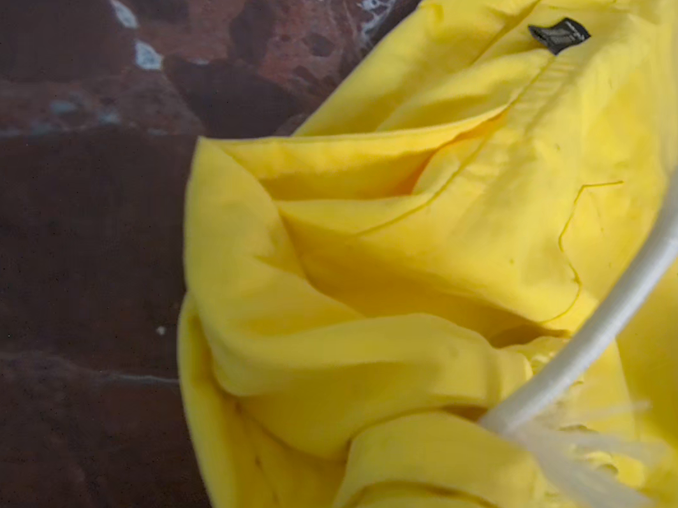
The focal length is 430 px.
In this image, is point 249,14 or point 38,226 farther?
point 249,14

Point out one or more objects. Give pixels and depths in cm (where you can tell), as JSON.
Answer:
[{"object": "whitish drawstring", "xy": [597, 335]}, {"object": "small dark label", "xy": [559, 36], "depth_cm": 15.2}]

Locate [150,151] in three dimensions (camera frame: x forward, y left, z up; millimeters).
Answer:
(119, 43, 22)

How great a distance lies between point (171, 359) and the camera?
0.375ft

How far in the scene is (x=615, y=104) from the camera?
15.9 cm

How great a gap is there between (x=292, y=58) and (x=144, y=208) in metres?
0.057

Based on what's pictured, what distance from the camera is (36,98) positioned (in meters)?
0.113

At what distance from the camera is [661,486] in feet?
0.486

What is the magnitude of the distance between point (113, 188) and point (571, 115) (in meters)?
0.134

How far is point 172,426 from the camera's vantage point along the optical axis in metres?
0.112

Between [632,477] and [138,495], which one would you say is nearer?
[138,495]

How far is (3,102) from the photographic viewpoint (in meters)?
0.111

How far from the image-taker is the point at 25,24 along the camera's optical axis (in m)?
0.115

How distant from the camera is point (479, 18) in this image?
6.02 inches

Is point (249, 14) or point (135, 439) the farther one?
point (249, 14)

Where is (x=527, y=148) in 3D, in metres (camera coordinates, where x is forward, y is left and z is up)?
(0.127, -0.059, 0.031)

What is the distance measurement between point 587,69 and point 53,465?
0.611 feet
